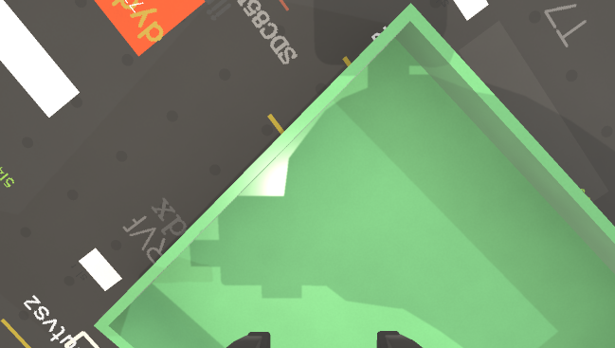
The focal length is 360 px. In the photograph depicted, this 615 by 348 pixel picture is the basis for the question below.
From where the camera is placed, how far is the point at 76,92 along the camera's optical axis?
146 millimetres

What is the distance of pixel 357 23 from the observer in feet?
0.444

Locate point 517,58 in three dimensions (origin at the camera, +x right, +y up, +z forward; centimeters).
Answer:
(8.1, 4.4, 13.4)

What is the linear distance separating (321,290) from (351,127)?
6.8cm

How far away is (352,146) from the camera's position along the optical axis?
0.140 metres

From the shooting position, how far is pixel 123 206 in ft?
0.502

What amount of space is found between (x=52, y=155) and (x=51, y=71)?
0.108ft

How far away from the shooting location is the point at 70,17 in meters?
0.141

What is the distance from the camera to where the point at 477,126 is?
0.447ft

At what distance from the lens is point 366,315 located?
0.152 meters

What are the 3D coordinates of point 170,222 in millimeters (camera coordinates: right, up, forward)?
(-57, -20, 153)

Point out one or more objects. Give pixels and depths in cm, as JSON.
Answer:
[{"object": "tray", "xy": [414, 253], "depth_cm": 14.6}]

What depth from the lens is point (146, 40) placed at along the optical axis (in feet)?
0.462

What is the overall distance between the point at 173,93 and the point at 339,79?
0.070m
